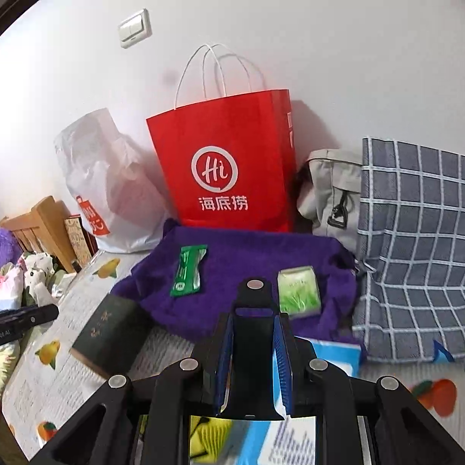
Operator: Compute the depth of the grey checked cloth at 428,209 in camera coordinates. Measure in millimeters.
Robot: 253 mm
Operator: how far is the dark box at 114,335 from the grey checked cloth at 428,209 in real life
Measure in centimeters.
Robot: 45.8 cm
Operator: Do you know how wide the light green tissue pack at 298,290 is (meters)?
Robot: 0.055 m
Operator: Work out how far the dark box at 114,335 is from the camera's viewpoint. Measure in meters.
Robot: 0.262 m
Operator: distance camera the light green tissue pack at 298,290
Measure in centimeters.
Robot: 31.4 cm
